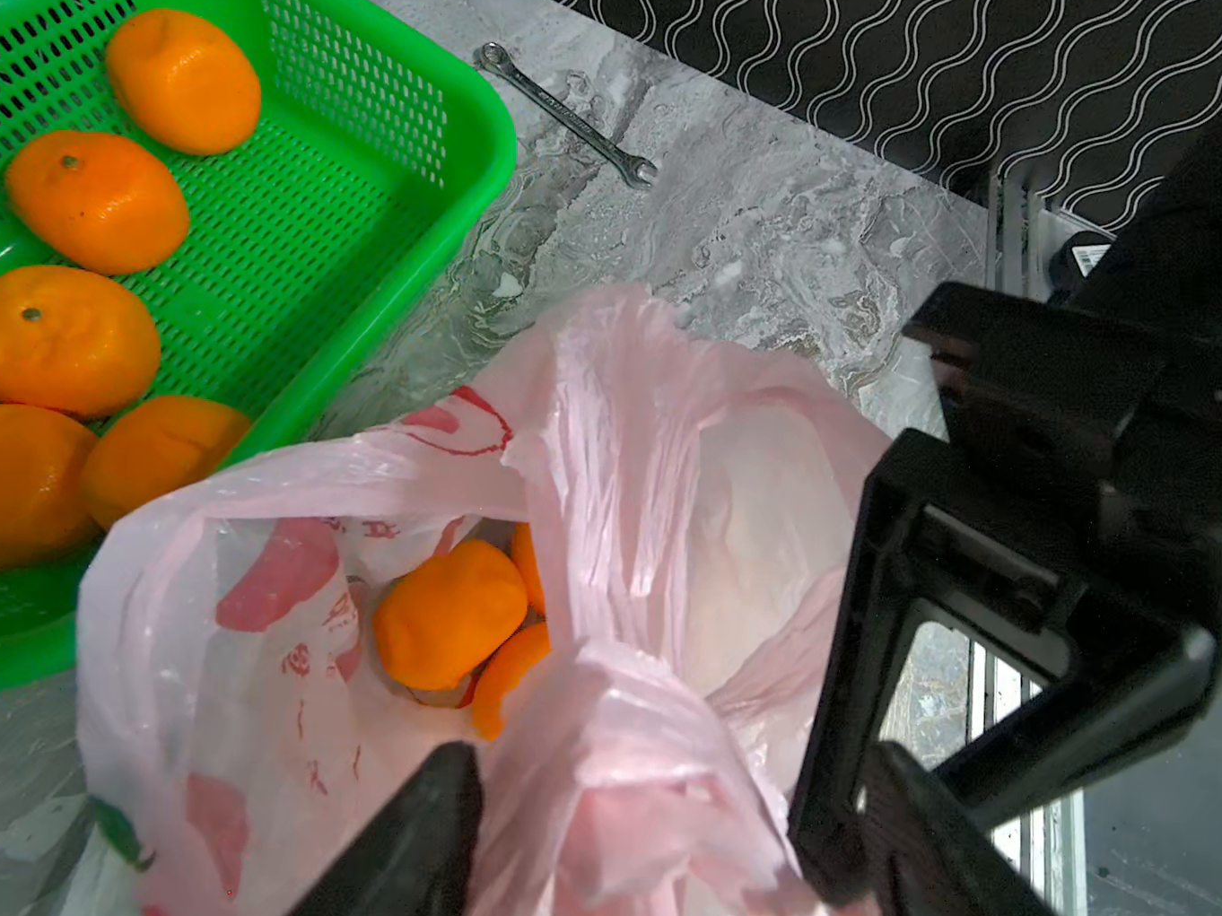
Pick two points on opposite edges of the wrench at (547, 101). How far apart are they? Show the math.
Actual size ~ 18.2 cm
Edges: (479, 49), (651, 182)
Apparent size = sqrt((651 - 479)**2 + (182 - 49)**2) = 217 px
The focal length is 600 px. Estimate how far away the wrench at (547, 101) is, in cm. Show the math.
Distance from the camera = focal length * actual size / apparent size = 600 * 18.2 / 217 = 50.3 cm
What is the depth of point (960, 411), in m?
0.124
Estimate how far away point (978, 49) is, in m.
0.548
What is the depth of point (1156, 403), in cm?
9.3
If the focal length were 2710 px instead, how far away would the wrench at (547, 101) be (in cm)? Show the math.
Distance from the camera = focal length * actual size / apparent size = 2710 * 18.2 / 217 = 227.3 cm
